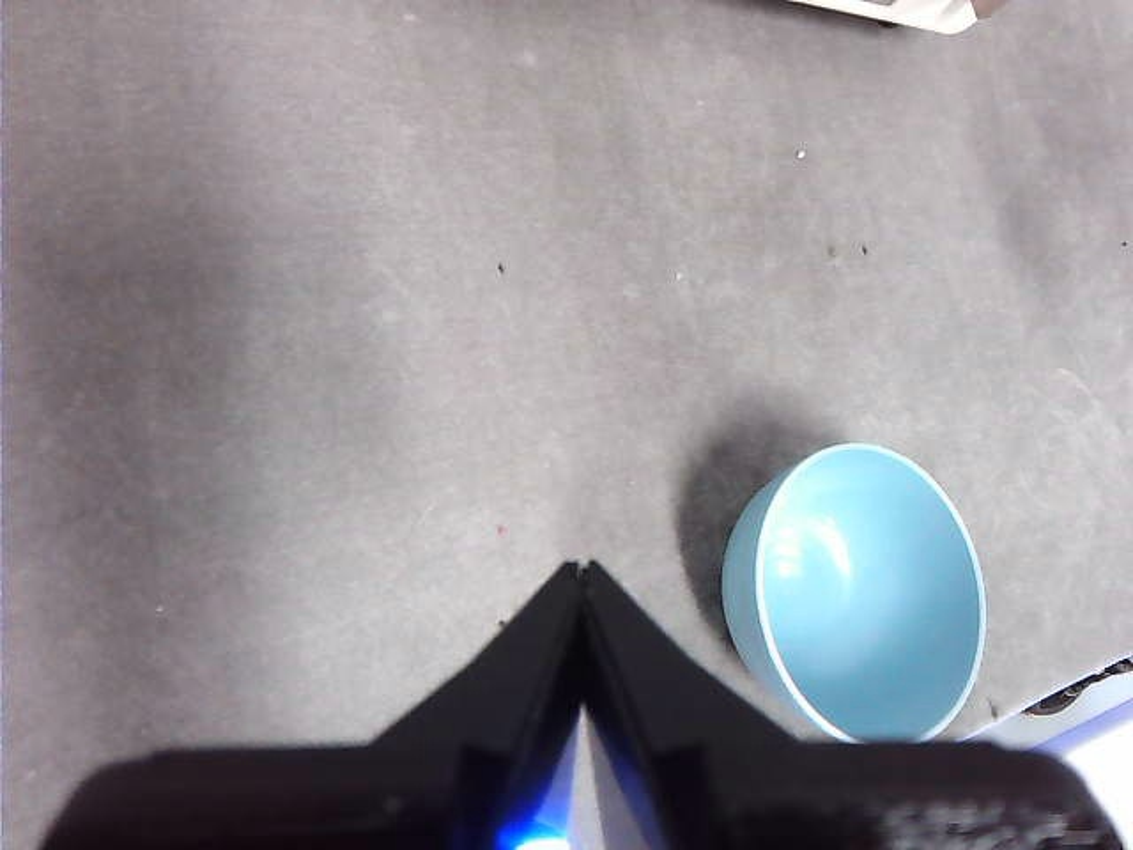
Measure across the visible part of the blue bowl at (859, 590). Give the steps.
Actual size: about 11.5 cm
Edges: (721, 592), (983, 592)
Size in pixels = 983 - 721 = 262 px
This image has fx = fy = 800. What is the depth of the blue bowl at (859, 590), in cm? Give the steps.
Depth = focal length * actual size / size in pixels = 800 * 11.5 / 262 = 35.1 cm
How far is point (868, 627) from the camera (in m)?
0.367
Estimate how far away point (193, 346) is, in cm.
28.0
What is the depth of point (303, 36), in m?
0.321
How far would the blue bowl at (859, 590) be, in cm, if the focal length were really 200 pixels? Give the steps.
Depth = focal length * actual size / size in pixels = 200 * 11.5 / 262 = 8.8 cm
